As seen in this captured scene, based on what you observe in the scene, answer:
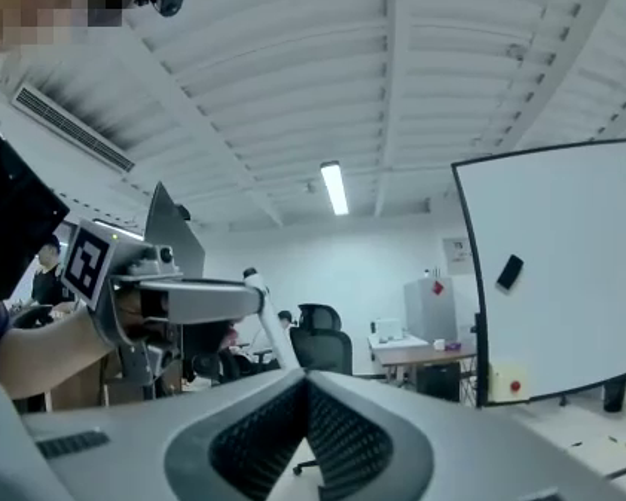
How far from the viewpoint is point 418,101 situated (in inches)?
68.95

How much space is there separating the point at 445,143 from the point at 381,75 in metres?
1.265

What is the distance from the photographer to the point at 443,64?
1347mm

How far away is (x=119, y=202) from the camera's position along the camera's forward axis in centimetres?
308.2

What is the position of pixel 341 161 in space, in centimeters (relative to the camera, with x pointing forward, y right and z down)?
(265.5, 35.1, -110.2)

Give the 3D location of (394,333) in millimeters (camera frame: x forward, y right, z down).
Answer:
(2428, 951, 962)

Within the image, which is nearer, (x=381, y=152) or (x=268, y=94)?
(x=268, y=94)

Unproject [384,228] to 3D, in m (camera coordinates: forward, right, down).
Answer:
(3.688, 1.205, -0.378)

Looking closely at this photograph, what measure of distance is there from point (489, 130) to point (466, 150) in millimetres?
418

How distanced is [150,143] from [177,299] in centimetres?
275.4

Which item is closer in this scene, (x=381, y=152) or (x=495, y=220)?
(x=495, y=220)

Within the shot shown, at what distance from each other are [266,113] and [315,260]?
240.9 centimetres

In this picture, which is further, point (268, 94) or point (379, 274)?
point (379, 274)

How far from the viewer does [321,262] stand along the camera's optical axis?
3.720m

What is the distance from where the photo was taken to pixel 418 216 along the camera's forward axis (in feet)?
11.916

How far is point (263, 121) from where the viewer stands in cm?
196.1

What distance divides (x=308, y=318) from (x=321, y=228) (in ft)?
8.978

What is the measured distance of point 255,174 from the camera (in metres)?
2.821

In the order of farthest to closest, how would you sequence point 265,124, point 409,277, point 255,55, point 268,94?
point 409,277 → point 265,124 → point 268,94 → point 255,55

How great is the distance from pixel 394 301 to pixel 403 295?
6.56 inches

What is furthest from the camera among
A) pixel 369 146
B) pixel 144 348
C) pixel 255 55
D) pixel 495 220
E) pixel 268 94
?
pixel 369 146

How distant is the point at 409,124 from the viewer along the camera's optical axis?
2.035 meters

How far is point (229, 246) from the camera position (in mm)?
4141
